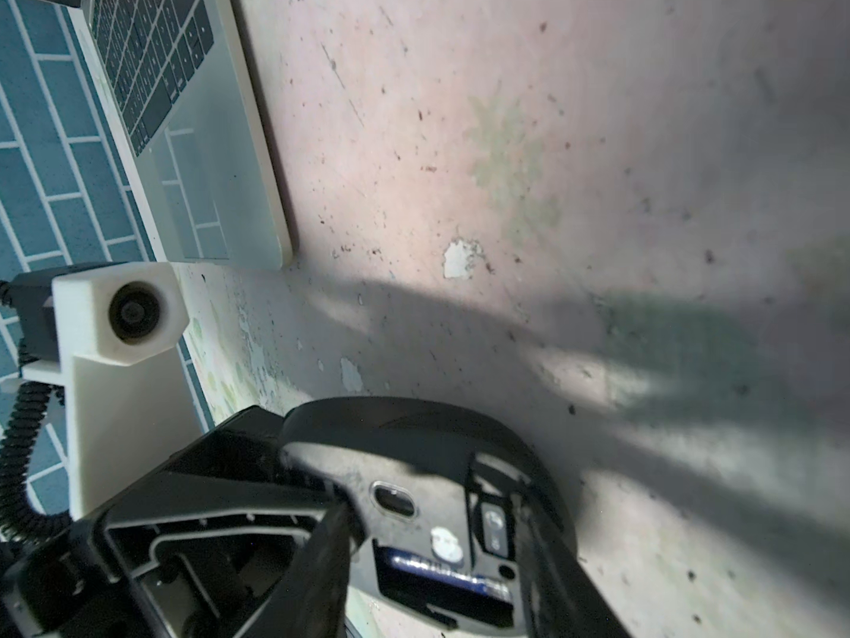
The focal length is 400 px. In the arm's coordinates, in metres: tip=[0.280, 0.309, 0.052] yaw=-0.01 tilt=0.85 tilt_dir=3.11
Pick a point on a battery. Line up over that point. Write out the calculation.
Battery: pixel (439, 573)
Going straight down, the gripper lands at: (455, 496)
Error right in the image ≈ -0.002 m
Error up in the image ≈ -0.028 m
Image right, in the arm's axes = (cos(yaw), sin(yaw)) = (cos(-0.01), sin(-0.01)) = (1.000, -0.010)
Image up, in the arm's axes = (-sin(yaw), cos(yaw)) = (0.010, 1.000)
Move = error right × image right + error up × image up = -0.002 × (1.000, -0.010) + (-0.028) × (0.010, 1.000) = (-0.002, -0.028) m
Goal = tip + move = (0.280, 0.309) + (-0.002, -0.028) = (0.278, 0.281) m
Length of the move = √((-0.002)² + (-0.028)²) = 0.028 m
Lined up already (within 0.02 m)? 0.028 ≥ 0.02, so no
